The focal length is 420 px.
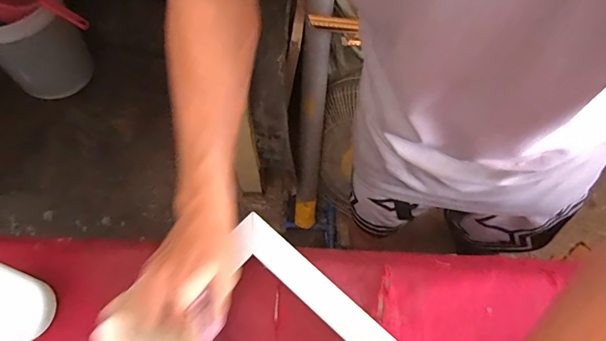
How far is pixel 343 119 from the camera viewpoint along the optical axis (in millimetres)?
1110

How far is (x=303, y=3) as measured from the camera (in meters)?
0.953

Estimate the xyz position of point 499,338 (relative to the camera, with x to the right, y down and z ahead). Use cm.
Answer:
(21.3, 18.2, 44.3)

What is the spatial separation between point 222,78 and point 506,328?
1.294 ft

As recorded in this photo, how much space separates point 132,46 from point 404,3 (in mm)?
1609

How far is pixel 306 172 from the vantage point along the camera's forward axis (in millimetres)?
1180

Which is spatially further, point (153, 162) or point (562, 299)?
point (153, 162)

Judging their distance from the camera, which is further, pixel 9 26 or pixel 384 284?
pixel 9 26

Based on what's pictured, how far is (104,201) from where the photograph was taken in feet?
4.646

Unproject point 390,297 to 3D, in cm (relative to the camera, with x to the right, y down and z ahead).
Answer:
(9.9, 14.4, 46.6)

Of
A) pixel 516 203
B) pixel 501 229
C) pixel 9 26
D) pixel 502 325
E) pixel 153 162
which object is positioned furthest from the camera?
pixel 153 162

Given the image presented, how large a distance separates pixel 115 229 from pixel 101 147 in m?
0.351

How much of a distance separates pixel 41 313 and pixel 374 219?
0.472 m

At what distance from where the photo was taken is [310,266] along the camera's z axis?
0.479m

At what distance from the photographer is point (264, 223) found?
1.601ft

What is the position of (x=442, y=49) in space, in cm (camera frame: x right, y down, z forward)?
(9.6, -8.3, 29.6)

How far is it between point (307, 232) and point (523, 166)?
915 millimetres

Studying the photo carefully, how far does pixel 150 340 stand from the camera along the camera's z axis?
0.399 m

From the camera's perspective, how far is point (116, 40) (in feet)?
5.386

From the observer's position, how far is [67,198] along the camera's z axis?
1407mm

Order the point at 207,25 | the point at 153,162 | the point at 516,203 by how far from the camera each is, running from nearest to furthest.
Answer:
the point at 207,25
the point at 516,203
the point at 153,162

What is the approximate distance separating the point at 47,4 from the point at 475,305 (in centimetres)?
143.8

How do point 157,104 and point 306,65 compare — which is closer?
point 306,65
